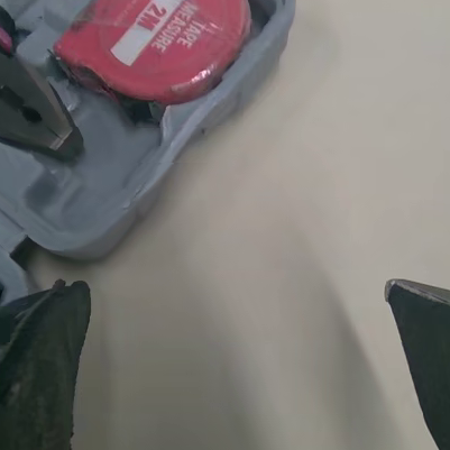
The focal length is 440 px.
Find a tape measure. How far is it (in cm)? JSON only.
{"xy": [157, 40], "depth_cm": 14.2}
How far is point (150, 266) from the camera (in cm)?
14.1
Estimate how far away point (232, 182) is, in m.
0.148
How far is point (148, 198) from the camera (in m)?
0.135
